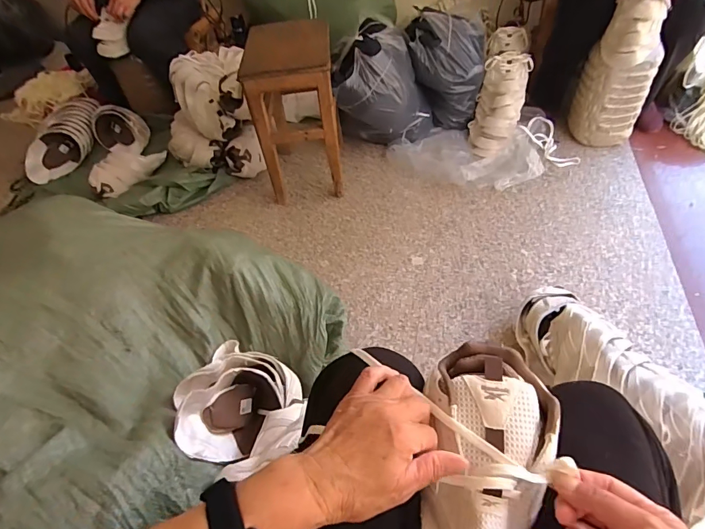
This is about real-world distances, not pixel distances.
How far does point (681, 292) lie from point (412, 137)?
0.908 metres

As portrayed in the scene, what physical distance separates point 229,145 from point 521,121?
99.6 centimetres

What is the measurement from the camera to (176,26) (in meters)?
1.494

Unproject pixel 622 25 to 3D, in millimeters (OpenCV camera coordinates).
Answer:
(757, -669, 1139)

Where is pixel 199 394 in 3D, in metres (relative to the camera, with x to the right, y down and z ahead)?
(-0.244, 0.207, 0.648)

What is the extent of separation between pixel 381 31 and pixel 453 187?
54.0 centimetres

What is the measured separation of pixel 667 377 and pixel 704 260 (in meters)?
0.526

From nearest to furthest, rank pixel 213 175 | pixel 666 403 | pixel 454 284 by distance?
pixel 666 403, pixel 454 284, pixel 213 175

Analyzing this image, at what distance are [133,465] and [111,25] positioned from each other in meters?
1.453

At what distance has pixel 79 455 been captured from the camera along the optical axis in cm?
55.9

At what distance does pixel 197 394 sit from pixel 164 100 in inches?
52.96

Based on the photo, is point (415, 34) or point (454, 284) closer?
point (454, 284)

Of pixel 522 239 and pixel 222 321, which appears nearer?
pixel 222 321

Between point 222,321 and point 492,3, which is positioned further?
point 492,3

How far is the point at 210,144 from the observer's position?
1.323m

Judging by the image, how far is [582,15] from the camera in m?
1.320

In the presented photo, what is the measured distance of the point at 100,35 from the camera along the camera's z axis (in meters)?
1.371

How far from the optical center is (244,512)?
27.1cm

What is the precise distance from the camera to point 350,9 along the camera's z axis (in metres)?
1.659

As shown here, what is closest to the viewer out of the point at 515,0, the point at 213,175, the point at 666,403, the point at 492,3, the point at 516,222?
the point at 666,403

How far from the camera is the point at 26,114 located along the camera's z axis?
1.683m

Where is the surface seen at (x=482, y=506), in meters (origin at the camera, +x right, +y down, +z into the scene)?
(0.105, 0.195, 0.327)

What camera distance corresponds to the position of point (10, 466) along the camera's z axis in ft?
1.706
